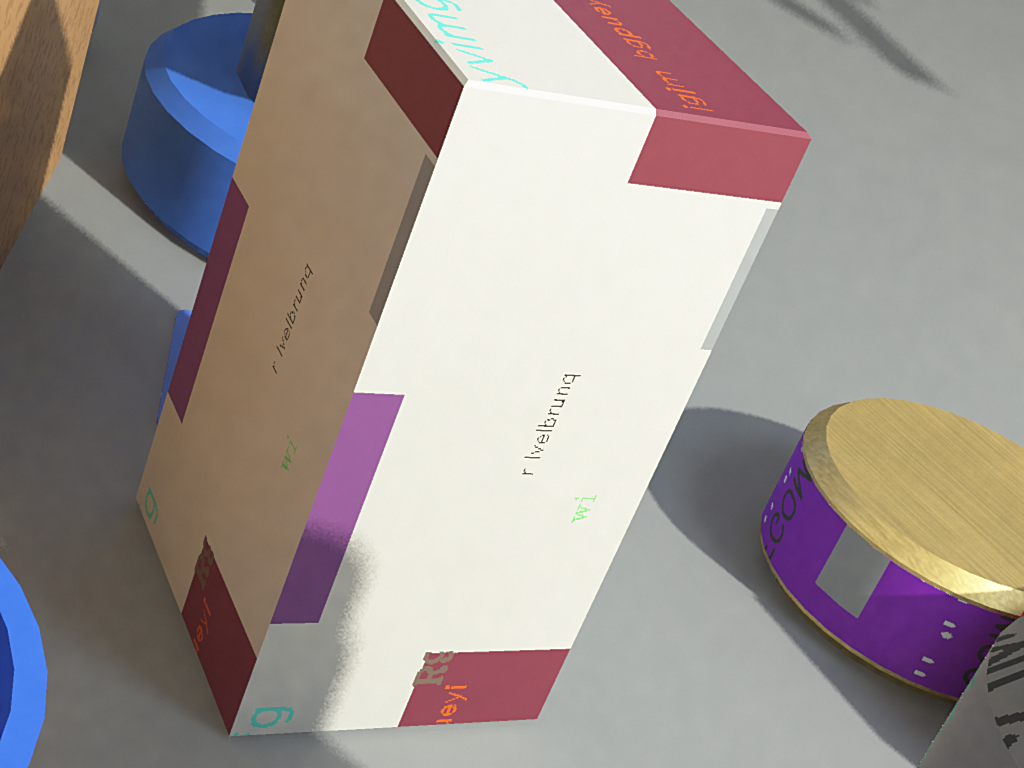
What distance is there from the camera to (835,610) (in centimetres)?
42.2

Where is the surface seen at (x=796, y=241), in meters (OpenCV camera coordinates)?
(0.099, -0.050, 0.632)

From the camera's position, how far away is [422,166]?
0.914 ft

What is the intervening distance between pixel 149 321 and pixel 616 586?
5.17 inches

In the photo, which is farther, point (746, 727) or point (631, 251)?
point (746, 727)

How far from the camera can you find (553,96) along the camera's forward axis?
0.277 meters

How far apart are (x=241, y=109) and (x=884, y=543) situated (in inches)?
7.96

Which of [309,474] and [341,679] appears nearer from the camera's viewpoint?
[309,474]

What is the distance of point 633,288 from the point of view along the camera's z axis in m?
0.307

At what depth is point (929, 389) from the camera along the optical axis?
1.862 ft

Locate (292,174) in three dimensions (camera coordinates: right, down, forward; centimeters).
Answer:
(-3.9, -3.7, 32.1)

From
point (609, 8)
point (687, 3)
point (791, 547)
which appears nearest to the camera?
point (609, 8)

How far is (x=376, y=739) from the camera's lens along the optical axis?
347 mm

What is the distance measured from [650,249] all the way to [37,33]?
154 millimetres

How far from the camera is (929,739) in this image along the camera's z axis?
0.410 m

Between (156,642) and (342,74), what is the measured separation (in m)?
0.118

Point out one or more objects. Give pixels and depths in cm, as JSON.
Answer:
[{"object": "box", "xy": [447, 346], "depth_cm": 29.8}]

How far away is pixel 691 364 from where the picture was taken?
324mm
